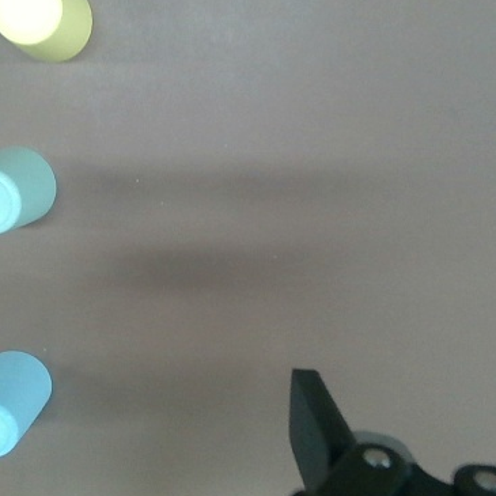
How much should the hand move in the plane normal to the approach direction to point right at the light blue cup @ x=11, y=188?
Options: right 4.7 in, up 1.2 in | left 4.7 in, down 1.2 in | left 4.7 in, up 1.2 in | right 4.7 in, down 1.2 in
left 4.7 in, up 1.2 in
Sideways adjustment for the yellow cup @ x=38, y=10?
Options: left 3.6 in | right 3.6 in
left 3.6 in
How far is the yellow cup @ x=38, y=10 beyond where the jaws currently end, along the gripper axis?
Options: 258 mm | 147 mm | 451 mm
258 mm
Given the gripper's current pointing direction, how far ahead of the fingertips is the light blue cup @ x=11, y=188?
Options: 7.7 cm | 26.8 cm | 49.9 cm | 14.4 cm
26.8 cm
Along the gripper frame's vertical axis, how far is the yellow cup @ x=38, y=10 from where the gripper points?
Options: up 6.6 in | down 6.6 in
up 6.6 in
